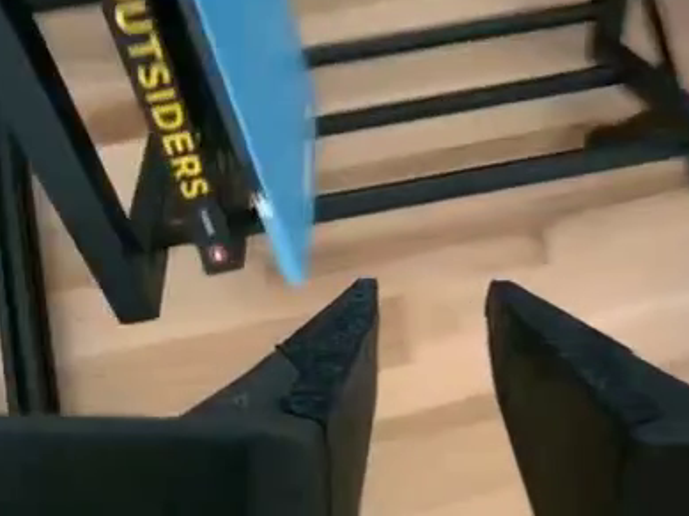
Question: on the wrist cam picture how far up or down is the blue book seen at [216, 46] from where the fingers aim
[m] Reply in plain English.
Answer: Should be 0.040 m up.

Question: What's the remaining forward stroke to the blue book seen at [216, 46], in m? Reply in plain English.
Answer: Around 0.090 m to go.

Question: Could you tell me how far to the left or right the blue book seen at [216, 46] is from the fingers, in m? Reply in plain English.
Answer: 0.057 m left to line up with the blue book seen at [216, 46].

